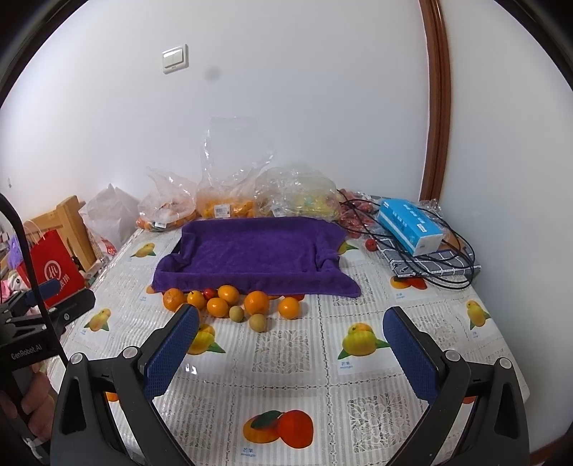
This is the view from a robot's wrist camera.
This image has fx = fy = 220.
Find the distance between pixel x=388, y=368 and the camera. approx. 24.7 cm
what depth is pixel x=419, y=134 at approx. 56.0 cm
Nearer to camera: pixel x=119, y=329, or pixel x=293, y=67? pixel x=119, y=329
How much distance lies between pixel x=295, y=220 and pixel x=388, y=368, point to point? approx. 38.5 cm
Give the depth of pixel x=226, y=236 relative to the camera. approx. 52.9 cm
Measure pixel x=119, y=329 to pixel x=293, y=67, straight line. approx. 74.9 cm
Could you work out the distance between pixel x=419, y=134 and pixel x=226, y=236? approx. 66.7 cm
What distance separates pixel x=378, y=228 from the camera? approx. 50.3 cm
